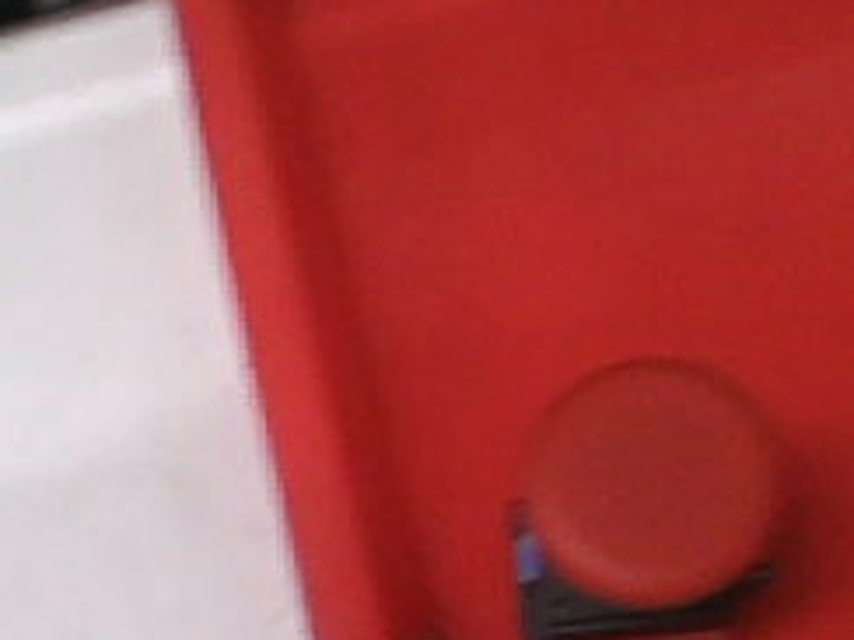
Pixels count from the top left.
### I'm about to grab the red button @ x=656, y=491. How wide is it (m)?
I'd put it at 0.035 metres.

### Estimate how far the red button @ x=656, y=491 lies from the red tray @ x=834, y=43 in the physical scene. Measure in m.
Looks like 0.140 metres.

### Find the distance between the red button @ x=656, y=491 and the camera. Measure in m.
Estimated at 0.242 metres.

